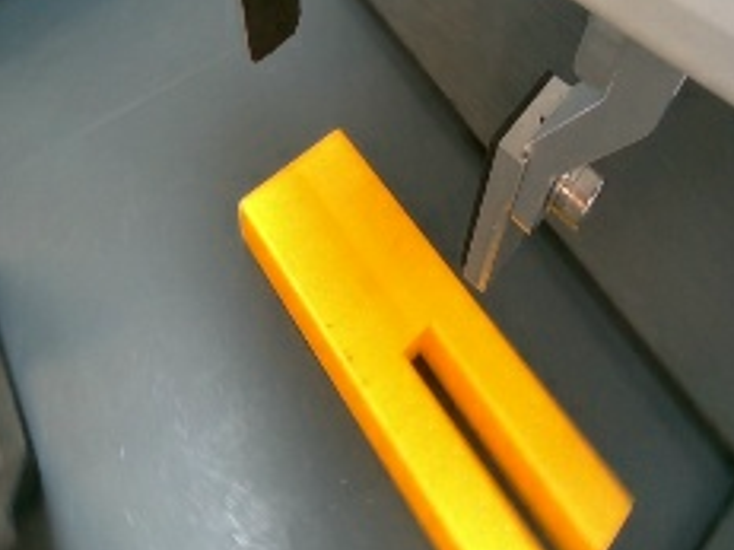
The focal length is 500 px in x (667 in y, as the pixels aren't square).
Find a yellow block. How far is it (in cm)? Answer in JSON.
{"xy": [367, 290], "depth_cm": 18.3}
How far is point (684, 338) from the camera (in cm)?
18.7
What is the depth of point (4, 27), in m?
0.258
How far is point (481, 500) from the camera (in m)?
0.154
